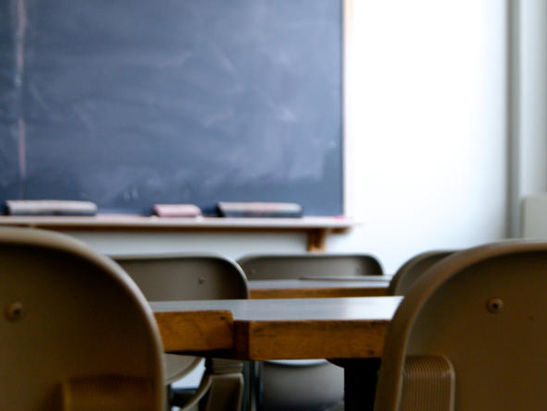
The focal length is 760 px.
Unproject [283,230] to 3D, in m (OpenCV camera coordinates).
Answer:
(0.05, 0.13, 4.12)

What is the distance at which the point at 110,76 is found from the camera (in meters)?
3.79

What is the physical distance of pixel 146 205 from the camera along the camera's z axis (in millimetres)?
3786

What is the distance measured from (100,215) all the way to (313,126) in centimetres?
126

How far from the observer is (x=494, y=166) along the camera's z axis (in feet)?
15.6

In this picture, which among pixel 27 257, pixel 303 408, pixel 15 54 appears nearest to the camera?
pixel 27 257

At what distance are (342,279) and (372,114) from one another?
251 centimetres

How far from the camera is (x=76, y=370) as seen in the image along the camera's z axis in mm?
611

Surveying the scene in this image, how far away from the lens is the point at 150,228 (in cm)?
378

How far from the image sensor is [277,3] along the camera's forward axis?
164 inches

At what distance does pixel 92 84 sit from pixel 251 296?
2.40 meters

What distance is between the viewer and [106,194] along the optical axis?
3.71m

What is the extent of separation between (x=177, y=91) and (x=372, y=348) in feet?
10.7

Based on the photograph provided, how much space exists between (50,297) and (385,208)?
3912mm

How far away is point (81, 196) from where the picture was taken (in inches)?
144

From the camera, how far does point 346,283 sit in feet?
5.97

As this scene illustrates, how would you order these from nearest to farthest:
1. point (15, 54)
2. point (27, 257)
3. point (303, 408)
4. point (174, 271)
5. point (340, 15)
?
point (27, 257) → point (174, 271) → point (303, 408) → point (15, 54) → point (340, 15)

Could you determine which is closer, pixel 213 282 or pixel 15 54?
pixel 213 282

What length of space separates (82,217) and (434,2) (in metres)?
2.53

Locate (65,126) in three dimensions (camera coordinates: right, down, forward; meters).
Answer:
(-1.02, -0.39, 3.67)

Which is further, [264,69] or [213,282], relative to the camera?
[264,69]

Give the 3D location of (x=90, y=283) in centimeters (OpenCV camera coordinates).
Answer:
(-14, 6, 59)

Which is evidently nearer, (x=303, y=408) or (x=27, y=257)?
(x=27, y=257)
